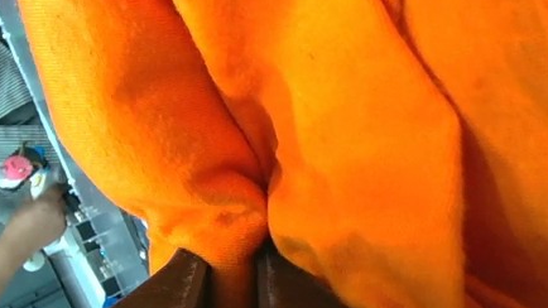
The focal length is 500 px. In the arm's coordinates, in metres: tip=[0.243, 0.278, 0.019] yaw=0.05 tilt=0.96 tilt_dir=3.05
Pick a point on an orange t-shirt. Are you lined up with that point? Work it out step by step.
Orange t-shirt: at (388, 70)
Going straight down, the gripper lands at: (276, 213)
Error right in the image ~ 0.038 m
Error up in the image ~ 0.073 m
Image right, in the arm's axes = (cos(yaw), sin(yaw)) = (cos(0.05), sin(0.05)) = (0.999, 0.050)
Image up, in the arm's axes = (-sin(yaw), cos(yaw)) = (-0.050, 0.999)
Move = error right * image right + error up * image up = 0.038 * (0.999, 0.050) + 0.073 * (-0.050, 0.999) = (0.034, 0.075) m
New position = tip + move = (0.243, 0.278) + (0.034, 0.075) = (0.277, 0.353) m
Length of the move = sqrt(0.034**2 + 0.075**2) = 0.082 m
Lined up (within 0.02 m)? 0.082 >= 0.02, so no
